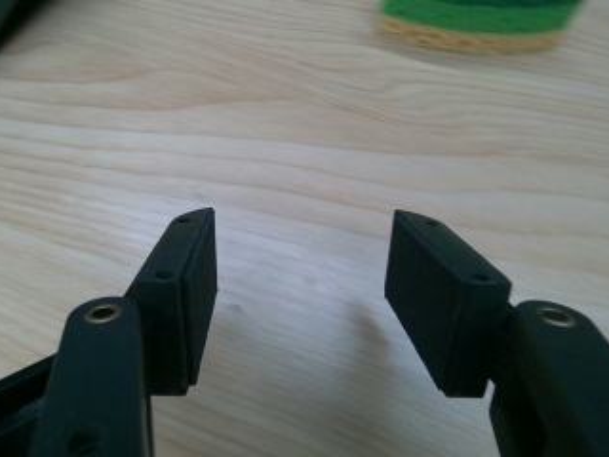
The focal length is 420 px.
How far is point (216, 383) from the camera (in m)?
0.108
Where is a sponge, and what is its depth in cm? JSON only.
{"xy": [461, 25], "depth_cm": 16.6}
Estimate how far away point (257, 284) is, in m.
0.122
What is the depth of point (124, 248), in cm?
12.7
